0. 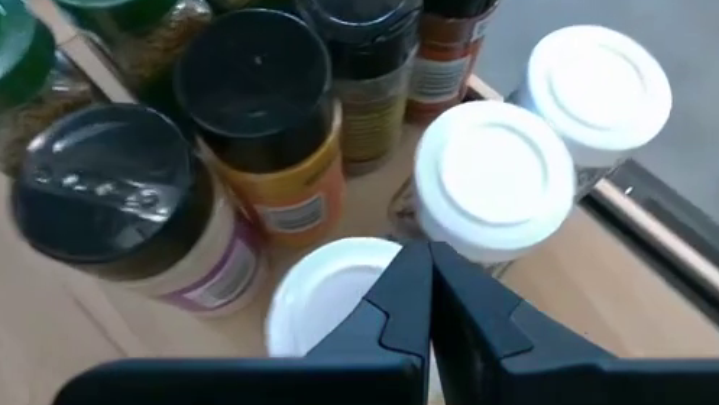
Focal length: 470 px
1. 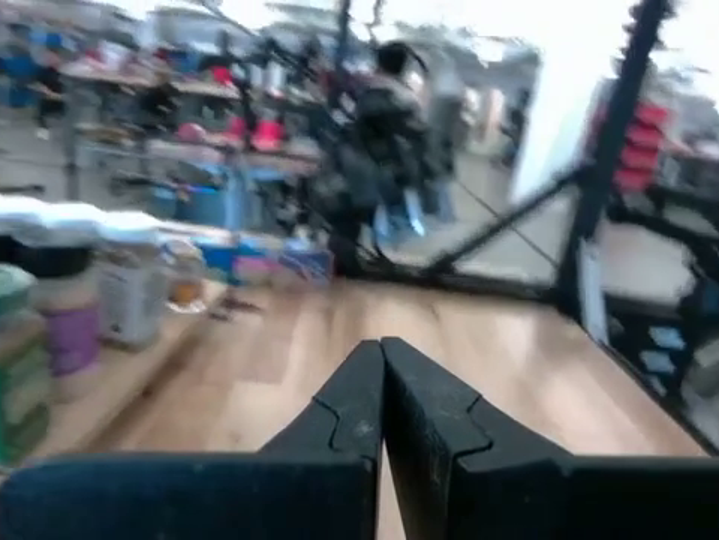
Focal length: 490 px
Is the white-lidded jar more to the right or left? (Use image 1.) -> Left.
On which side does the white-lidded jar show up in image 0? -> Right.
